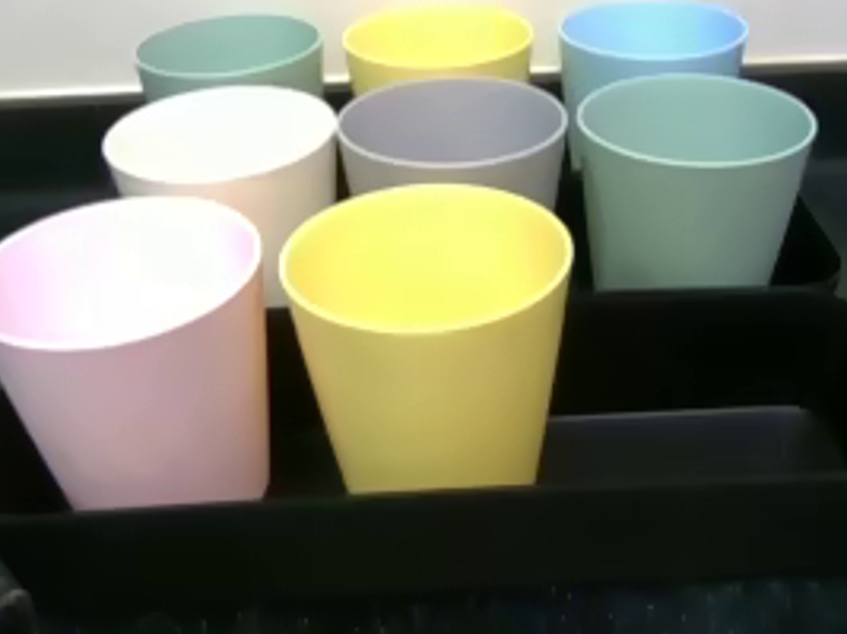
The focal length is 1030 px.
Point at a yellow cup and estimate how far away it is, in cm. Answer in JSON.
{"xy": [426, 267], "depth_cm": 30.3}
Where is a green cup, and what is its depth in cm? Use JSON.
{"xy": [236, 39], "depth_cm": 45.6}
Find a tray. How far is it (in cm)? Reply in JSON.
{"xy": [743, 439], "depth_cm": 34.0}
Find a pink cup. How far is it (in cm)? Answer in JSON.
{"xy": [109, 299], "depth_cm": 30.0}
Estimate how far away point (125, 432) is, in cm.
26.2
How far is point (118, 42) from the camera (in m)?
0.500
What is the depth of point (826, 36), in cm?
50.3
